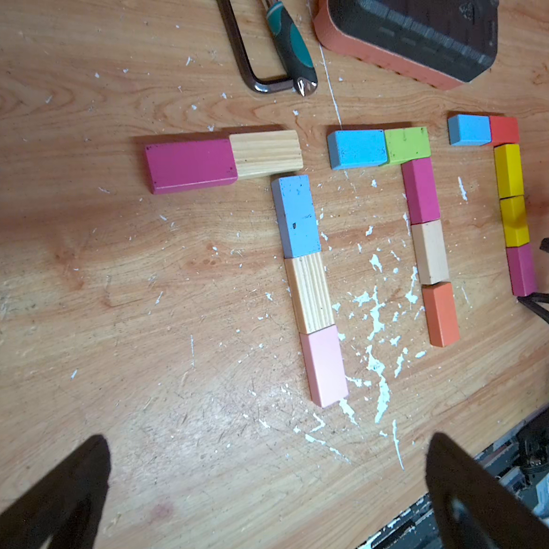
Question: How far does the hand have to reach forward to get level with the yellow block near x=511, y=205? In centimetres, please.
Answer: Around 32.6 cm to go.

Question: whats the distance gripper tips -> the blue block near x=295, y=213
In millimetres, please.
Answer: Something like 185 mm.

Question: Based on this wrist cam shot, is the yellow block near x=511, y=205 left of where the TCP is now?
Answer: no

